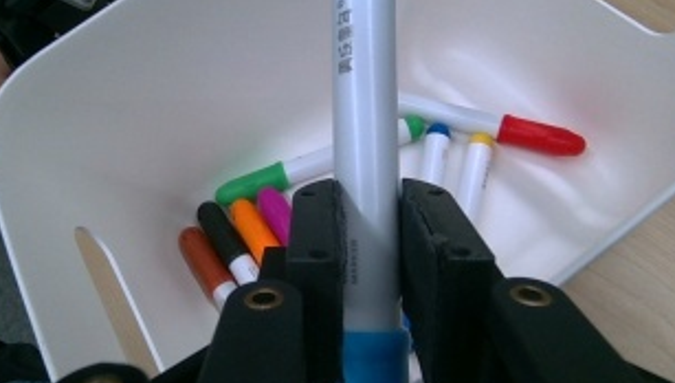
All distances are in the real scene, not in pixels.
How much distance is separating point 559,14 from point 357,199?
7.81 inches

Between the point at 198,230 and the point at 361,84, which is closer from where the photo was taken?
the point at 361,84

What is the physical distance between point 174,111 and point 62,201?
0.071 meters

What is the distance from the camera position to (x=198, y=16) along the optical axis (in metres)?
0.211

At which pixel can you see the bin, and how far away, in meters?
(192, 53), 0.222 meters

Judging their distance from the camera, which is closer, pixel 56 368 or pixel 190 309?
pixel 56 368

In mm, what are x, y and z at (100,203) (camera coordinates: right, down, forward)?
(-111, 6, 220)

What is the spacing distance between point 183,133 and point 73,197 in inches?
2.65

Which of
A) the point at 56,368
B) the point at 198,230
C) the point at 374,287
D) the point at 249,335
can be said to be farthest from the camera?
the point at 198,230

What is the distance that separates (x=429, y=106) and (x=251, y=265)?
14.2cm

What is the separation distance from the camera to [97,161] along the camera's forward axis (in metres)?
0.223

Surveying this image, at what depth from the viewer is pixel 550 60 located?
0.264m

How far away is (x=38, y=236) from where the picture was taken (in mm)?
163

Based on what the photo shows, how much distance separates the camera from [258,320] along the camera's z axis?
0.217 ft

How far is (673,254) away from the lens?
252 mm

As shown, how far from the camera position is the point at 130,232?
23.8 centimetres

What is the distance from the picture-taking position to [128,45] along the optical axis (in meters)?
0.200

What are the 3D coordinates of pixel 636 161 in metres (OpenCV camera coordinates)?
(0.155, -0.015, 0.250)

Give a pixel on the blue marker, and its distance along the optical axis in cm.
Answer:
(366, 86), 10.0 cm
